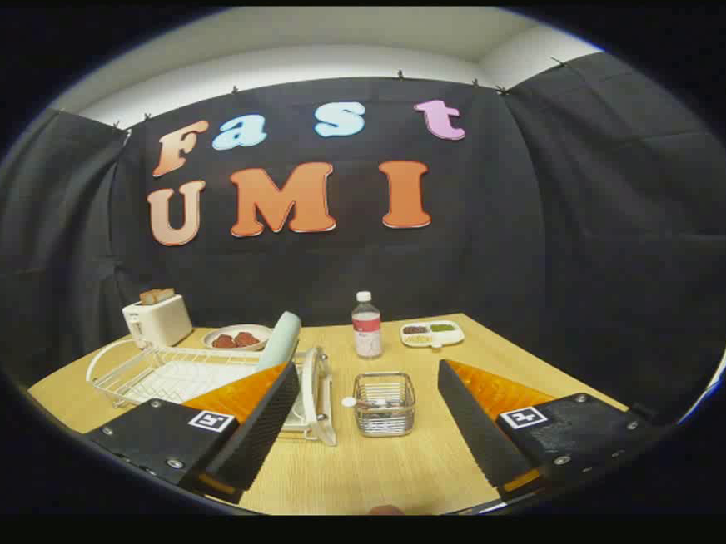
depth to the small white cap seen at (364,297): 22.3in
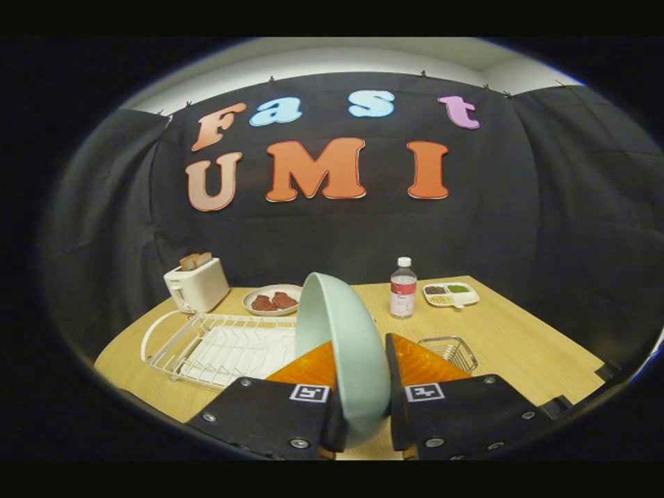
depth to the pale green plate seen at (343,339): 3.7in
